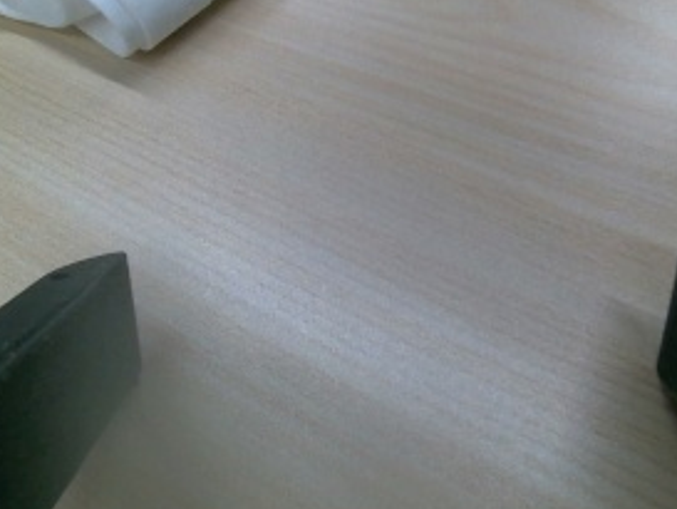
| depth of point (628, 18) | 13.3 cm |
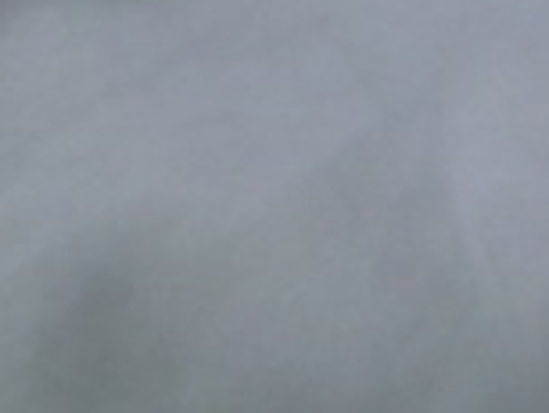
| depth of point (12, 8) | 14.7 cm |
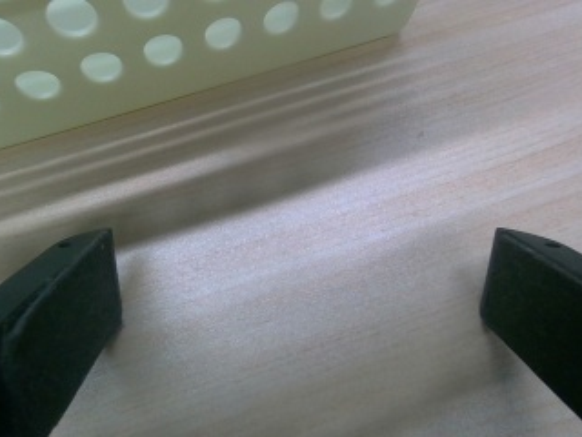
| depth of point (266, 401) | 9.3 cm |
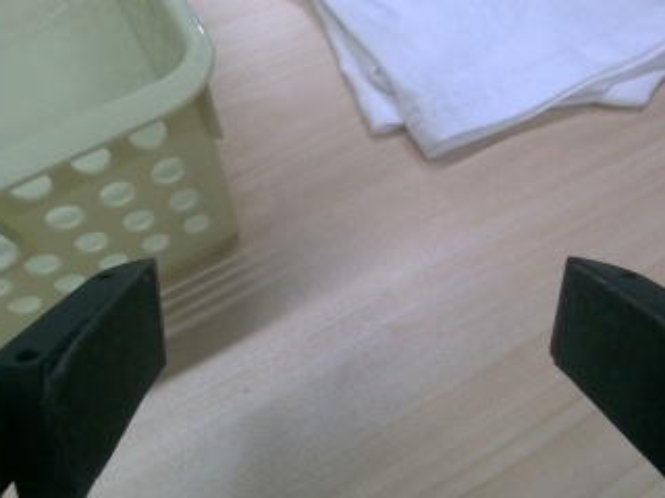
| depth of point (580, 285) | 8.6 cm |
